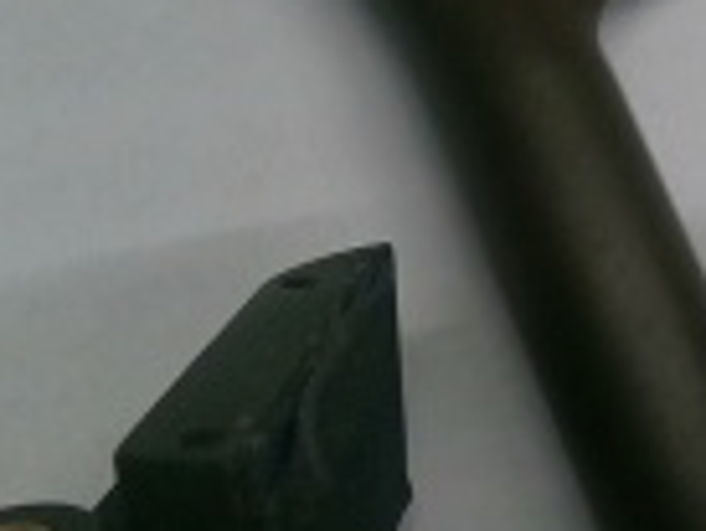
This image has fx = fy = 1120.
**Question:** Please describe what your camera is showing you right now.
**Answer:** A dark, angular piece that looks like a gripper finger rises from the bottom of the view to a pointed tip. To its right, a thick, dark brownish bar runs diagonally, out of focus. Behind them is a plain, pale surface.

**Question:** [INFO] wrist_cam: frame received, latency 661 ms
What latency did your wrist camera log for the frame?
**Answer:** 661 ms

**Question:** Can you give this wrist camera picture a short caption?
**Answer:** Dark gripper finger near a blurry rod

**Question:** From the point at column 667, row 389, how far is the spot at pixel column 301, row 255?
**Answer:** About 3.8cm, straight-line.

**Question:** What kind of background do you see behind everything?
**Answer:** It is a plain, pale grey or whitish surface with faint shading.

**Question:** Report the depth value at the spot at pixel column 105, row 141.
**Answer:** Estimated at 11.9cm.

